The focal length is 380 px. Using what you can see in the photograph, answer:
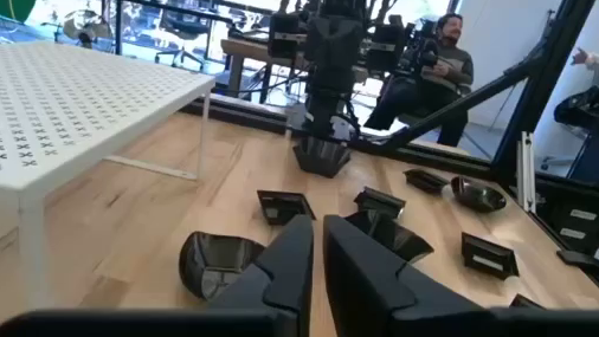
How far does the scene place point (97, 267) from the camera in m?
0.32

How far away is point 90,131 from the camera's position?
9.32 inches

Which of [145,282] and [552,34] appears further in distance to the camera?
[552,34]

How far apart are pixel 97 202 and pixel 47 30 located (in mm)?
4302

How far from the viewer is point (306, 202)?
1.576ft

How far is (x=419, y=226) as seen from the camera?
0.52 m

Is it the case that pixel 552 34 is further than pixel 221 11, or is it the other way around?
pixel 221 11

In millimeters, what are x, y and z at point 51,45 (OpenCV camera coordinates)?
(-291, -144, 434)

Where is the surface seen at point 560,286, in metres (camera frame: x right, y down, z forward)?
(0.304, 0.138, 0.454)

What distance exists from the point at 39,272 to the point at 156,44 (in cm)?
399.9

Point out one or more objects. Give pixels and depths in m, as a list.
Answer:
- table (57, 105): 0.265 m

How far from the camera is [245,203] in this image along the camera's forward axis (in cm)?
47.6

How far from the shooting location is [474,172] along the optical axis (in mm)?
761

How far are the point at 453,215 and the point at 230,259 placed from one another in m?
0.37

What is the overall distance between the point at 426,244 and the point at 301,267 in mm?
358

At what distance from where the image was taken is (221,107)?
78.2 cm

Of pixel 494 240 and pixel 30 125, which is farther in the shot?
pixel 494 240

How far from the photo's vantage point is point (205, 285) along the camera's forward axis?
29.0cm
